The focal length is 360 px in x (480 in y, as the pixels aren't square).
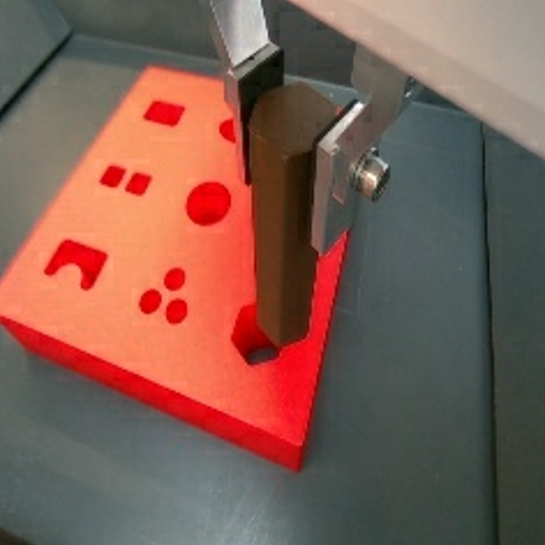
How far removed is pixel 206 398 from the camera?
214mm

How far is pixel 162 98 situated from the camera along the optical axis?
0.342m

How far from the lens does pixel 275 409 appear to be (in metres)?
0.211

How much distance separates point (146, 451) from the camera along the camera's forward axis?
24.9 centimetres

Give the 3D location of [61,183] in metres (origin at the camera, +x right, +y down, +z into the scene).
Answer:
(-0.217, -0.069, 0.367)

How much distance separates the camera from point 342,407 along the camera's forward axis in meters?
0.259

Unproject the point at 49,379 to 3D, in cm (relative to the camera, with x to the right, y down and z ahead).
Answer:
(-17.1, 6.2, 27.4)

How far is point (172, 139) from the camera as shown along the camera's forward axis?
0.316 meters

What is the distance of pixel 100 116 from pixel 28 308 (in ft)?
0.755

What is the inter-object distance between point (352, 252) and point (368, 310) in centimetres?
4.5

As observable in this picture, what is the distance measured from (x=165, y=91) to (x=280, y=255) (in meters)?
0.259

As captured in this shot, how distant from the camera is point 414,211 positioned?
338 millimetres

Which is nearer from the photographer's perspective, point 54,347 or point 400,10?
point 400,10

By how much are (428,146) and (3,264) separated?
0.421 metres

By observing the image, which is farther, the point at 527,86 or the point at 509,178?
the point at 509,178

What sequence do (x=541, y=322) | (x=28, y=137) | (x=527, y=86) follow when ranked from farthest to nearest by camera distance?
1. (x=28, y=137)
2. (x=541, y=322)
3. (x=527, y=86)

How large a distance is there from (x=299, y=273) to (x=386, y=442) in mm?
141

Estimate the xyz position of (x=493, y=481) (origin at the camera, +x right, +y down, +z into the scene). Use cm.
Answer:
(14.5, 10.3, 23.5)

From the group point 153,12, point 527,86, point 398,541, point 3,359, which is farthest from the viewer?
point 153,12

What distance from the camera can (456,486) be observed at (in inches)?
9.23

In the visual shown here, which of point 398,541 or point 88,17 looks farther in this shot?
point 88,17

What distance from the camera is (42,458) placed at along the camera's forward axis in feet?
0.818

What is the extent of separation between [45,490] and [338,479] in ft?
0.644
